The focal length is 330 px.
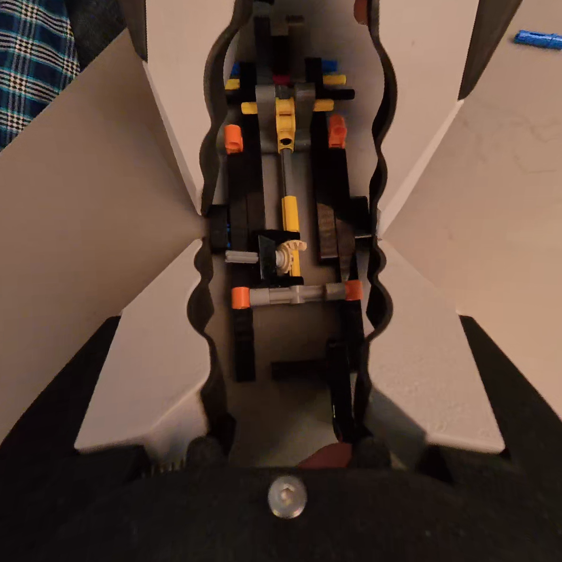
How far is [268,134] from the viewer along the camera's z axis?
15.1 centimetres

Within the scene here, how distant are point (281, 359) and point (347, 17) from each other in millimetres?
179

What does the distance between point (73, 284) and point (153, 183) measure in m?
0.062

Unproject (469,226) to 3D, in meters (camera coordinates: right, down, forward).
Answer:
(0.089, -0.026, 0.150)

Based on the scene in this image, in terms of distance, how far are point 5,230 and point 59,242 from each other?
0.097 ft

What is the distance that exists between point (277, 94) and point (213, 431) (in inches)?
5.91

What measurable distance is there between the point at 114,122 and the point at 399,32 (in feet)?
0.480

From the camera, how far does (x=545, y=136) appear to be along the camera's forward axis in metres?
0.152

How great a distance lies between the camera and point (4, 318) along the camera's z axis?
0.530ft

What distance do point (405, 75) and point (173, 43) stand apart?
6.9 cm

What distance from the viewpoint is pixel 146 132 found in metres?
0.168

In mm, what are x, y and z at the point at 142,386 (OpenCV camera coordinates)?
(-30, 22, 72)

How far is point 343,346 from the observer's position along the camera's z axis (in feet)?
0.465

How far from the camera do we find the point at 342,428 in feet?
0.448

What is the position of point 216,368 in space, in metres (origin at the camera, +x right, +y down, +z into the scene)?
(-0.015, 0.020, 0.076)

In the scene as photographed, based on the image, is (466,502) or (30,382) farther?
(30,382)

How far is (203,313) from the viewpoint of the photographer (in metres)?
0.104

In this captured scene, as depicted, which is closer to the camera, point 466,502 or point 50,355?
point 466,502

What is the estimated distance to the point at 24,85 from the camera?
0.588 ft

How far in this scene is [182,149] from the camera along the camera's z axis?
11.9cm
